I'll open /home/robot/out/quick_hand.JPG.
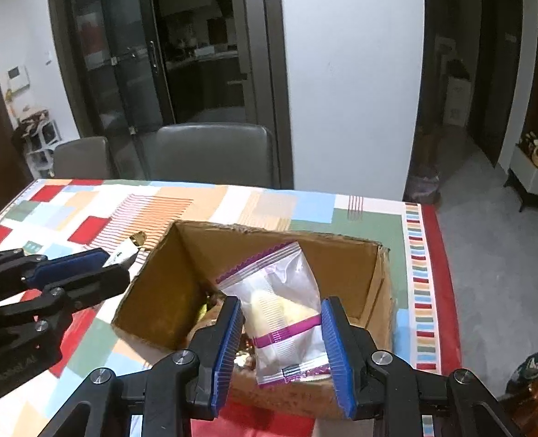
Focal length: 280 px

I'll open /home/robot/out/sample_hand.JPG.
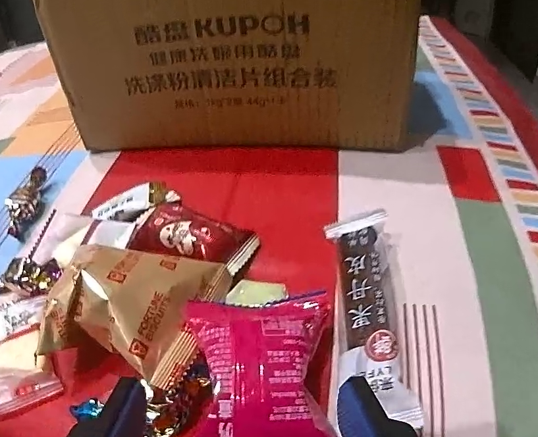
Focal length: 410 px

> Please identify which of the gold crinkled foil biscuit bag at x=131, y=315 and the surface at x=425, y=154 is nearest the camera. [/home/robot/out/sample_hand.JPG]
The nearer one is the gold crinkled foil biscuit bag at x=131, y=315.
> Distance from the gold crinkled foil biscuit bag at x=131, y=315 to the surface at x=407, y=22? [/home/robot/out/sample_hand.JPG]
Close to 0.7 ft.
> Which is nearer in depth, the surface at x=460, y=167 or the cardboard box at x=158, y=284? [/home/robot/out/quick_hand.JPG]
The cardboard box at x=158, y=284 is closer to the camera.
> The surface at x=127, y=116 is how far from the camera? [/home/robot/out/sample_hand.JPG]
Roughly 0.9 ft from the viewpoint.
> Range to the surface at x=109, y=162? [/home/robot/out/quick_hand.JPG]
I'd say 2.6 ft.
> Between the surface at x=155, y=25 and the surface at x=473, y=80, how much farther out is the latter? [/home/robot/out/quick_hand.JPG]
Close to 3.7 ft.
